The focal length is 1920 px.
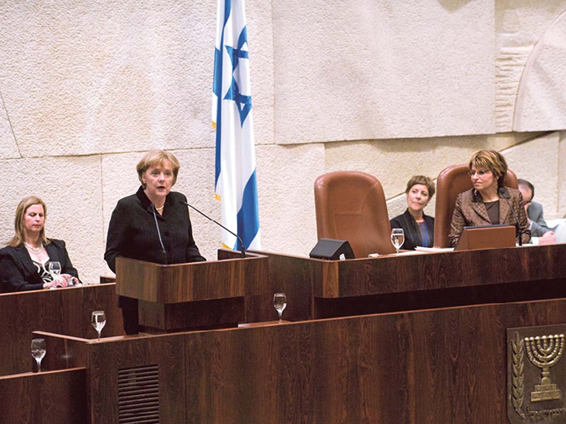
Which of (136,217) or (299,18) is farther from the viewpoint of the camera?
(299,18)

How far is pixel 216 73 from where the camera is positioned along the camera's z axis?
488 inches

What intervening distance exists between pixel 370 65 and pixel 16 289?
4328mm

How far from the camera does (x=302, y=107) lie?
13742 millimetres

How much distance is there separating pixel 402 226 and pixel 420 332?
478cm

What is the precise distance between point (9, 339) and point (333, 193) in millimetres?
2445

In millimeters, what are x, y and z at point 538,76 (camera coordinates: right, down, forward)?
(2042, -1081, 15321)

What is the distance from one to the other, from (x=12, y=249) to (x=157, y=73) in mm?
2196

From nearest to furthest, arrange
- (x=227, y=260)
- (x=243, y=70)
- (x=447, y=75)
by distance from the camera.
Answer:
(x=227, y=260), (x=243, y=70), (x=447, y=75)

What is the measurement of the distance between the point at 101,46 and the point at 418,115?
10.4 ft

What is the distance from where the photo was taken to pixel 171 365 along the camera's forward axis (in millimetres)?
7312

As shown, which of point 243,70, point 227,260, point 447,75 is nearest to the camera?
point 227,260

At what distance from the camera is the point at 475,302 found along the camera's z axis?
8782mm

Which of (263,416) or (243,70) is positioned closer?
(263,416)

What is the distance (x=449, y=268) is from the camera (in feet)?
28.2

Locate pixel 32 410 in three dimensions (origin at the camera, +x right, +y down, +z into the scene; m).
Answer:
(-0.92, 0.73, 7.04)

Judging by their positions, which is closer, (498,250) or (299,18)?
(498,250)

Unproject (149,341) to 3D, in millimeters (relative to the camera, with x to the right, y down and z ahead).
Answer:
(-504, 487, 7242)

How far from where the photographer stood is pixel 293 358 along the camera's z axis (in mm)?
7770

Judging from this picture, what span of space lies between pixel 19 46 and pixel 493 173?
315 cm

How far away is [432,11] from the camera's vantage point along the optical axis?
14.6 m

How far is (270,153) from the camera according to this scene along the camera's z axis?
13609 mm

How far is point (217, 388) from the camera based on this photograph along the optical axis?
7.48 metres
